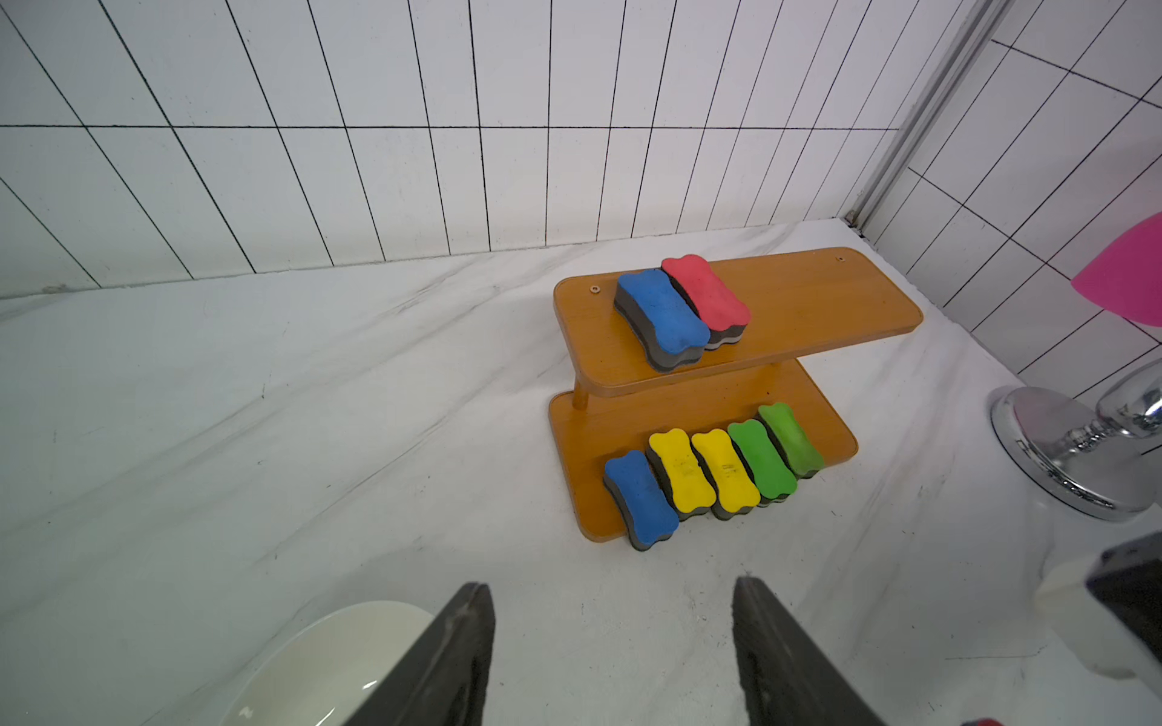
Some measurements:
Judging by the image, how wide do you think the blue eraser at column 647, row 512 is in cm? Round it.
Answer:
4
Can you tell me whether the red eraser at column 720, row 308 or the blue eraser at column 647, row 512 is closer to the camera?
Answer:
red eraser
